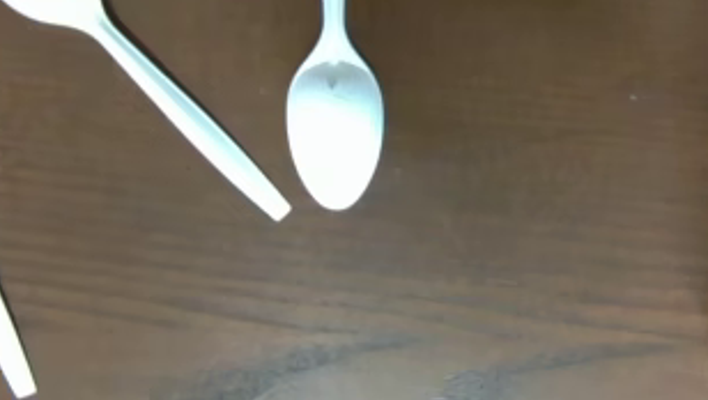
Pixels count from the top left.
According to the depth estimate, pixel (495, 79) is 29.3 cm from the camera.
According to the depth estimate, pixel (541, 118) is 29.1 cm from the camera.
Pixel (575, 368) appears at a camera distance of 29.2 cm.
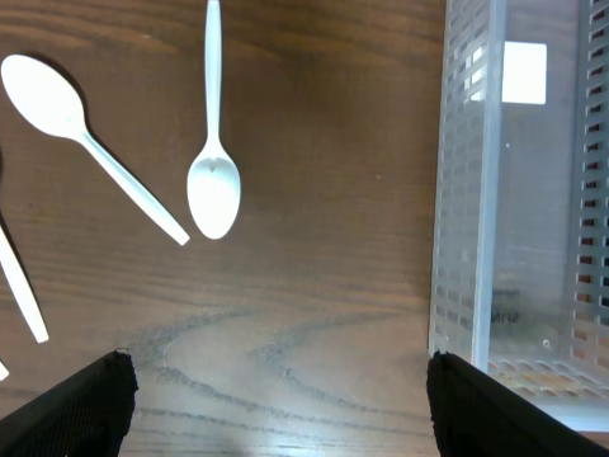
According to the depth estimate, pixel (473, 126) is 25.5 cm from the camera.
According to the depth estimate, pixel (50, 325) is 27.7 cm from the camera.
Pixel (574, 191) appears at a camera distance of 31.8 cm.
